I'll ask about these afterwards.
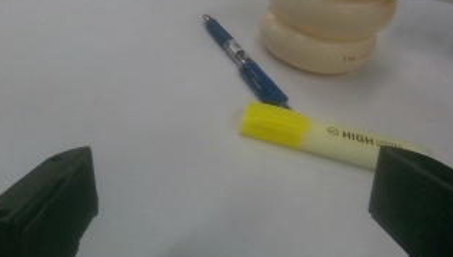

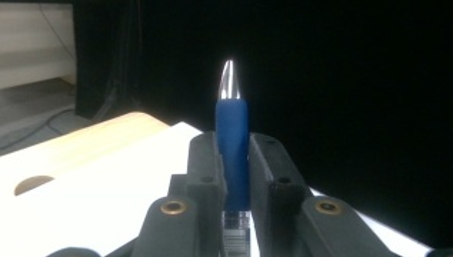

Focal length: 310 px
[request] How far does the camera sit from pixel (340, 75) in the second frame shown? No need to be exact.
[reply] It's about 78 centimetres away.
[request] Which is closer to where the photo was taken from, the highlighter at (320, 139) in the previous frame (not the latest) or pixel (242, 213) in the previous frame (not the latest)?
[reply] Pixel (242, 213) in the previous frame (not the latest) is nearer the lens.
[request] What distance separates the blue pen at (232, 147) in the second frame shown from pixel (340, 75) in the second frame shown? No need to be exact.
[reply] About 74 centimetres apart.
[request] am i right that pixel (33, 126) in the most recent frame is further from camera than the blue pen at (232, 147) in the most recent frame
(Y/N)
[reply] Y.
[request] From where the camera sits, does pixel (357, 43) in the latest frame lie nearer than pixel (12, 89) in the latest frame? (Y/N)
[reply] Y.
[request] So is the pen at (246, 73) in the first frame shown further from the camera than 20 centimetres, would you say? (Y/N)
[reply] Y.
